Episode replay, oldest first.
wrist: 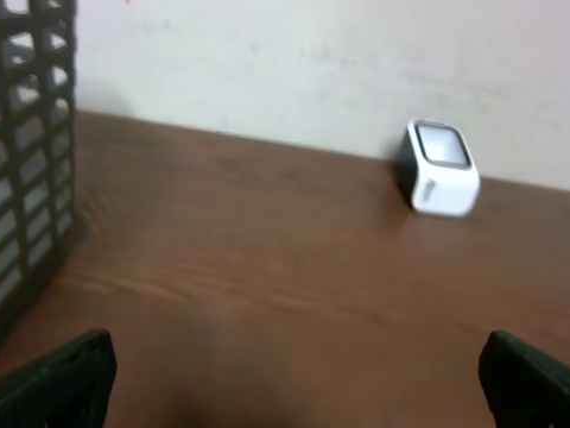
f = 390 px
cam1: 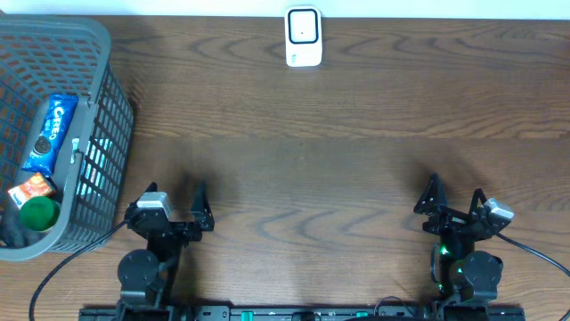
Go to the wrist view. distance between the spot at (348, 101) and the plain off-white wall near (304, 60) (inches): 3.6
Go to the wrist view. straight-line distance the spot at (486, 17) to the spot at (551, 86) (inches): 6.3
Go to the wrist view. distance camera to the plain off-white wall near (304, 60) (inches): 22.1
